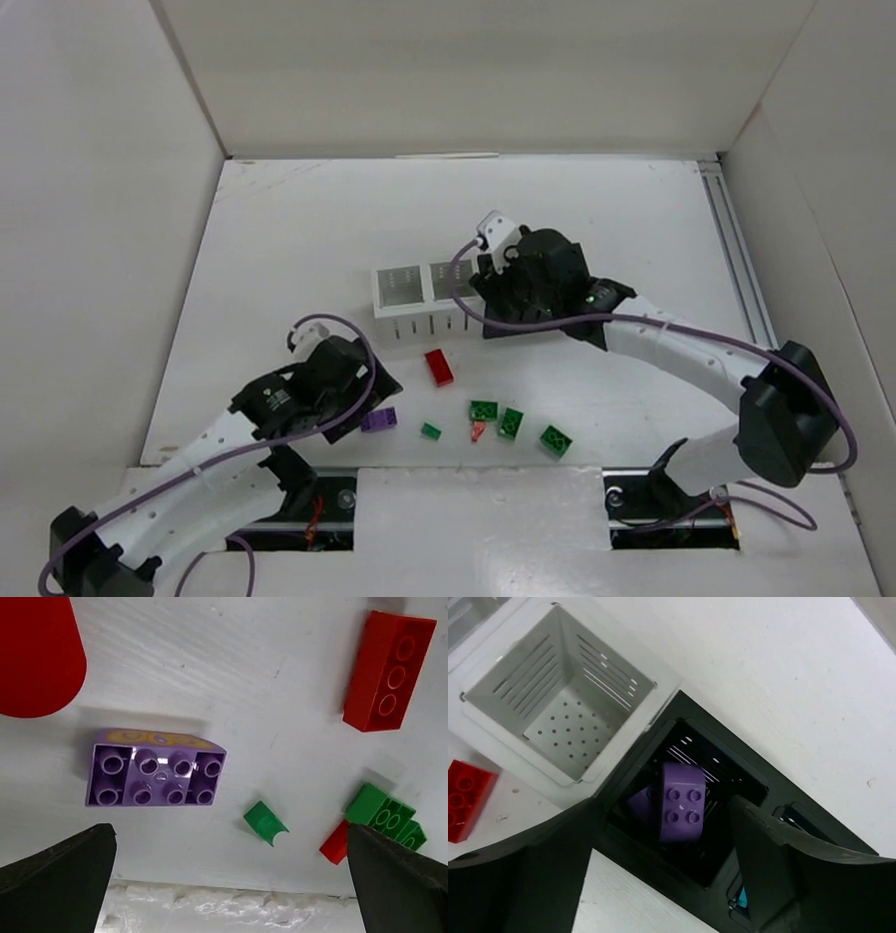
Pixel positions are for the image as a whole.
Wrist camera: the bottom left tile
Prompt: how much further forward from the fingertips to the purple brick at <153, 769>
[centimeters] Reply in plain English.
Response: Ignoring sideways offset, the purple brick at <153, 769> is ahead of the fingertips along the gripper's pointing direction by 3.5 cm.

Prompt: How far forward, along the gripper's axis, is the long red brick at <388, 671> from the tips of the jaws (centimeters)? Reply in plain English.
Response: Along where the gripper points, the separation between its tips and the long red brick at <388, 671> is 10.3 cm.

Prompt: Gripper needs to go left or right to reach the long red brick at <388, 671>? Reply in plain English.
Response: For alignment with the long red brick at <388, 671>, the direction of travel is right.

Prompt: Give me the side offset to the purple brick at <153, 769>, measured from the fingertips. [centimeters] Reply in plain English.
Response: I need to move sideways to line up with the purple brick at <153, 769>, and the move is 3.4 cm left.

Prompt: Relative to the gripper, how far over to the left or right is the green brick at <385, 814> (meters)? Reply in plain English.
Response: The horizontal offset in the image from the tool tip to the green brick at <385, 814> is 0.111 m right.

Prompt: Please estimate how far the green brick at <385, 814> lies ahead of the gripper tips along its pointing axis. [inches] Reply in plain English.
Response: Ignoring sideways offset, the green brick at <385, 814> is ahead of the fingertips along the gripper's pointing direction by 3.3 in.

